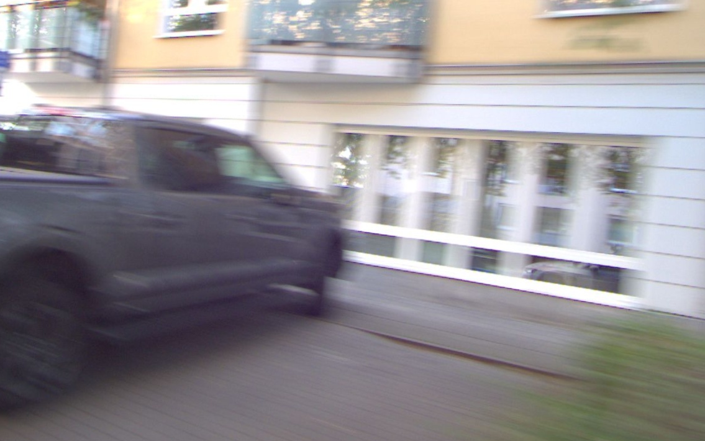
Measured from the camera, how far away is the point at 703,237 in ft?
24.0

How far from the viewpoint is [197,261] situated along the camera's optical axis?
4855 millimetres

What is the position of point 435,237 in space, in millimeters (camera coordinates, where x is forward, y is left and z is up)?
(8909, -1178, -237)

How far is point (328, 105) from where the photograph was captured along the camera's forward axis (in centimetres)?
955

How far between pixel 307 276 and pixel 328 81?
3.93m

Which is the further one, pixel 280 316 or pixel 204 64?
pixel 204 64

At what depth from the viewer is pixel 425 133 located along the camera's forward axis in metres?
9.03

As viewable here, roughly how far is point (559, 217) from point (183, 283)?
5.33 m

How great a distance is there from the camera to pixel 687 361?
4.05 metres

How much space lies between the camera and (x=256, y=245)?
18.3 ft

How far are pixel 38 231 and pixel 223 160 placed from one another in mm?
1905

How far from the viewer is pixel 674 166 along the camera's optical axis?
7473 millimetres

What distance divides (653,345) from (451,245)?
4.71 m

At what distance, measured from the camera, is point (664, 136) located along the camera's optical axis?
751 centimetres

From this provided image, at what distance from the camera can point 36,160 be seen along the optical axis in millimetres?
4797

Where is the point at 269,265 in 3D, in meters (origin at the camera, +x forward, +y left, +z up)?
(5.79, 0.80, -0.41)

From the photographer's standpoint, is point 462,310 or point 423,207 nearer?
point 462,310

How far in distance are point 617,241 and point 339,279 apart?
345 cm

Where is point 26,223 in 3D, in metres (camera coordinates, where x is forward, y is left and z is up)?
(3.48, 1.92, -0.02)

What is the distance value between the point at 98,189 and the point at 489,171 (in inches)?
257

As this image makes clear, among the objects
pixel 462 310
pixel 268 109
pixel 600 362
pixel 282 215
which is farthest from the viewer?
pixel 268 109

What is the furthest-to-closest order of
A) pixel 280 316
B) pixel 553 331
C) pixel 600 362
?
pixel 553 331, pixel 280 316, pixel 600 362

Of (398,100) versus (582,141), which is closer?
(582,141)
